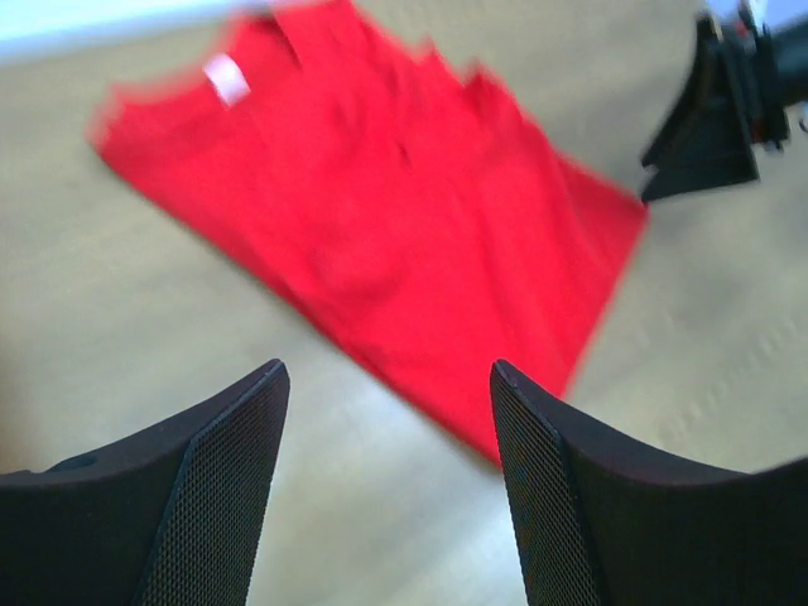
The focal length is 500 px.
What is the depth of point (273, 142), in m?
0.383
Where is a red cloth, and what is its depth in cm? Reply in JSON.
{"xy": [388, 190], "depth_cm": 39.2}
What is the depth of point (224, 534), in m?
0.099
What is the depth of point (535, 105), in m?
0.483
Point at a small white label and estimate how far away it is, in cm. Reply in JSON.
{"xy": [222, 70], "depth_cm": 40.0}
